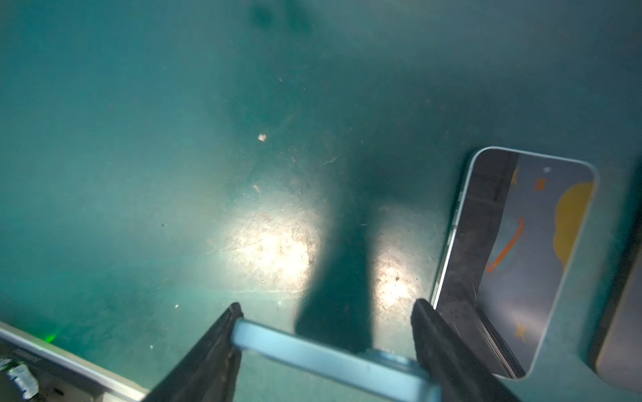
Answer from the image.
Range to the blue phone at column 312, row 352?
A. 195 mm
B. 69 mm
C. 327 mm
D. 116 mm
B. 69 mm
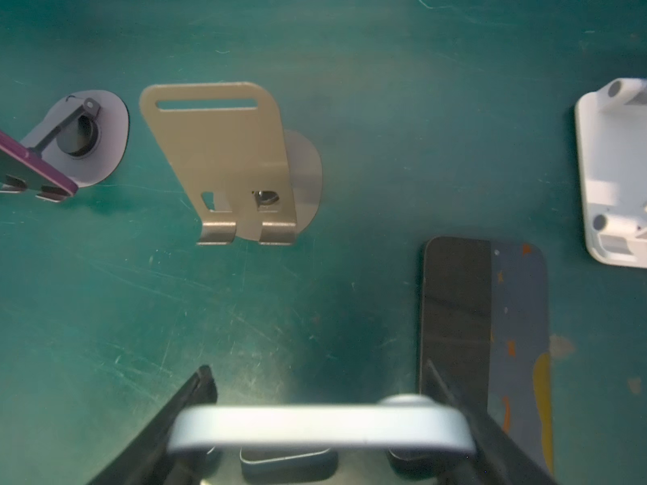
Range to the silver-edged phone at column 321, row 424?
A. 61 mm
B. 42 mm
A. 61 mm
